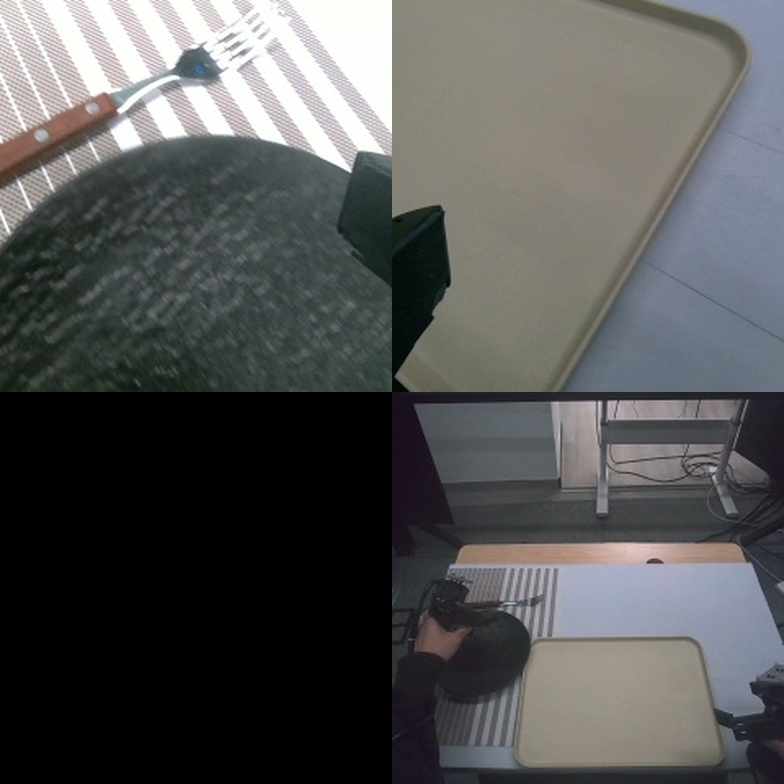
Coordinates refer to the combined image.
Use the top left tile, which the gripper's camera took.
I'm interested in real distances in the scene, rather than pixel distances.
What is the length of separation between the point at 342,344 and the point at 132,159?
0.11 m

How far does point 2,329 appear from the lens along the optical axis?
12.1 centimetres

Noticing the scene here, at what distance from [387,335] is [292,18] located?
0.17m

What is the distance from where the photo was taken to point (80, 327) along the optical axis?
0.13 metres

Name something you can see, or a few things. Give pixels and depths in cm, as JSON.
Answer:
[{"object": "fork", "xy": [123, 99], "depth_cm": 17.6}]

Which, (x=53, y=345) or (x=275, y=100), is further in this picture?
(x=275, y=100)

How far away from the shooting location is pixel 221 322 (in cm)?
14.7

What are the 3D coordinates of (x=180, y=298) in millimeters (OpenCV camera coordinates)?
(-7, 42, 145)

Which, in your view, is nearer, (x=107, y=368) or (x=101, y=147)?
(x=107, y=368)

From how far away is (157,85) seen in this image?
18.4 cm

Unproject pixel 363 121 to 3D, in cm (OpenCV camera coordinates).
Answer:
(8.9, -4.0, 20.6)

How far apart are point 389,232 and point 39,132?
13.5 cm

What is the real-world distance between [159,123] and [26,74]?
7.2 cm

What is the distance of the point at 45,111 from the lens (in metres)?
0.17

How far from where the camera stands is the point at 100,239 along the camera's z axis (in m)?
0.14

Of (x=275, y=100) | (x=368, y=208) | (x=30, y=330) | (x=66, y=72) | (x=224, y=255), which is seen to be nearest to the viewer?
(x=368, y=208)

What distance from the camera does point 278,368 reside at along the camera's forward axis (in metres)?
0.15

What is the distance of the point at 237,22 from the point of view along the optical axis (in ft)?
0.69
